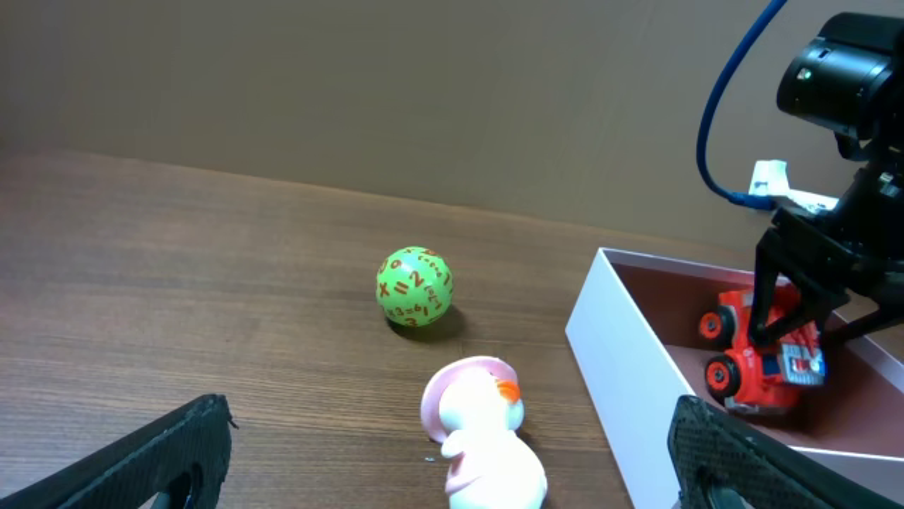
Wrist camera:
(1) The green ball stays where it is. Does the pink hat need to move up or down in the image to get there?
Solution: up
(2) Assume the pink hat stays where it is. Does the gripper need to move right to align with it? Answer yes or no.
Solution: yes
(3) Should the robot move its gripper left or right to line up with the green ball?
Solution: left
